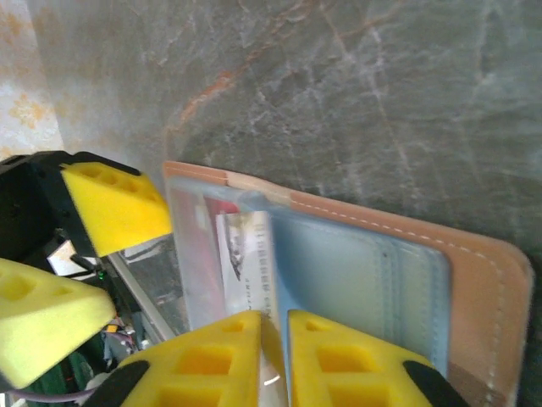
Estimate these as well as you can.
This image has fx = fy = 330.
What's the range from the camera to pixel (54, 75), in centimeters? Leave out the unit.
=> 45.0
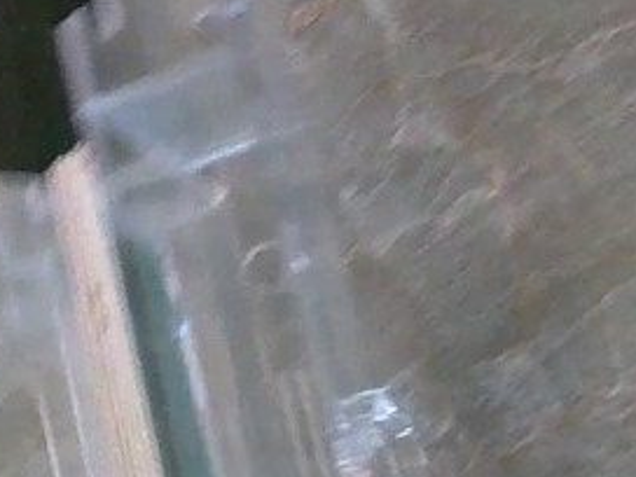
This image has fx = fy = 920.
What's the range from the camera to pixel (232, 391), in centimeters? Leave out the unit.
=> 21.7
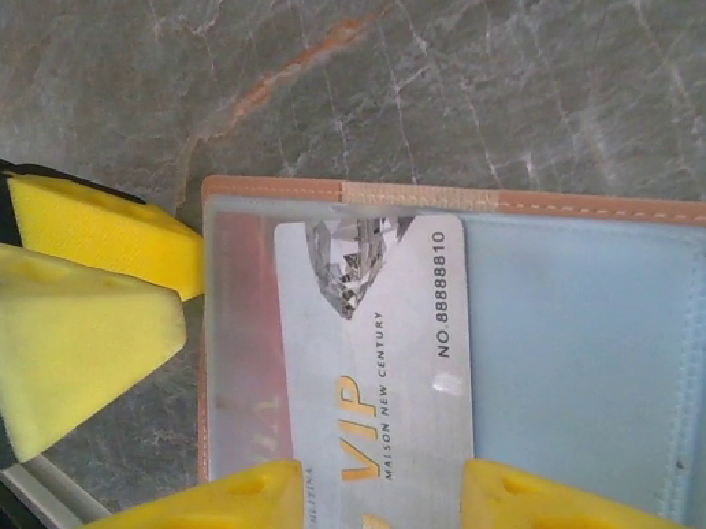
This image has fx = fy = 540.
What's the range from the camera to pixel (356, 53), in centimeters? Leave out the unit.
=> 12.8
